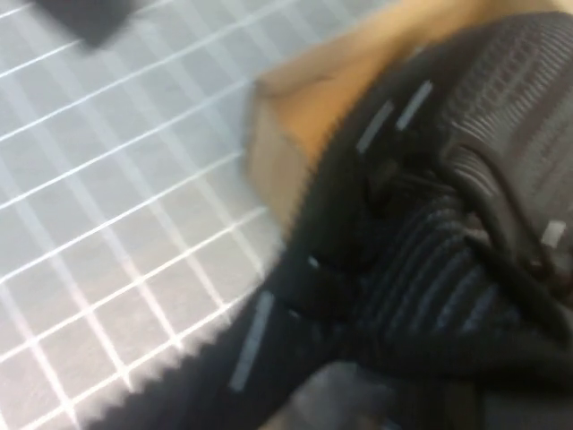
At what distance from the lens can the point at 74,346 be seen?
0.360 m

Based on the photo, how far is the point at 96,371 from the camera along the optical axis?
35.7cm

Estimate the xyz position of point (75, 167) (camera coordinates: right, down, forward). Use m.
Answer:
(-0.150, -0.040, 0.400)

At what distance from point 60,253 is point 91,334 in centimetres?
6.2

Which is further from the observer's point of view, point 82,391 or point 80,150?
point 80,150

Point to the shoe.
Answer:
[430,269]

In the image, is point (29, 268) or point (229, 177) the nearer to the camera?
point (29, 268)

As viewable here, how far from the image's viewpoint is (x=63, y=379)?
353 mm

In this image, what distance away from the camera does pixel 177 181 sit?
0.409 meters

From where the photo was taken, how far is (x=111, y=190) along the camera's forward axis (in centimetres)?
39.8

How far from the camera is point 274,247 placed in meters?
0.404

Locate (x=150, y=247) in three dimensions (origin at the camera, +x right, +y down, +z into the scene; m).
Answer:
(-0.092, 0.019, 0.389)

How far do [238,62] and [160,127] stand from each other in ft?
0.292

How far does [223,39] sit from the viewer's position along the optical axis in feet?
1.497

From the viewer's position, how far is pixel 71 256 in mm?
378

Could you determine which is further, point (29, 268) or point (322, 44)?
point (29, 268)

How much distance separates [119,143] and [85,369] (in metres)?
0.166

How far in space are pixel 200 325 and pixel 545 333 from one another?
30.6 cm
